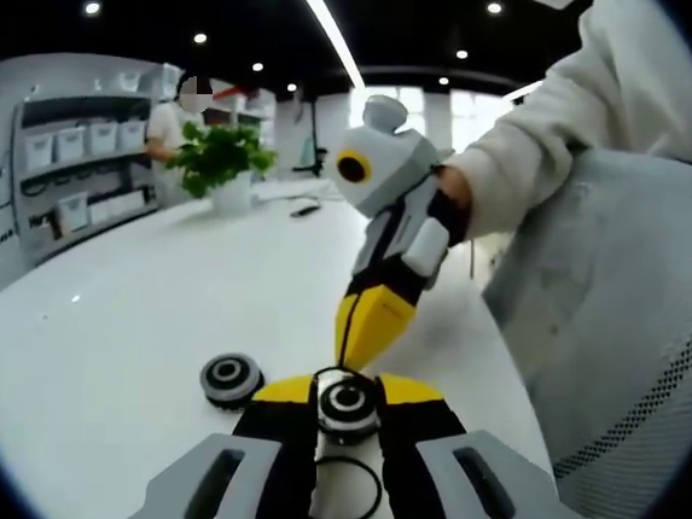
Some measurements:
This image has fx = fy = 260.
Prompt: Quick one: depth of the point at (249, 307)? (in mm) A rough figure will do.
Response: about 253 mm

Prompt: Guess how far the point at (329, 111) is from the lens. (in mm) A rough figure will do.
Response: about 4741 mm

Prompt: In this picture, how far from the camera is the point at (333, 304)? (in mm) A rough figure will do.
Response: about 258 mm

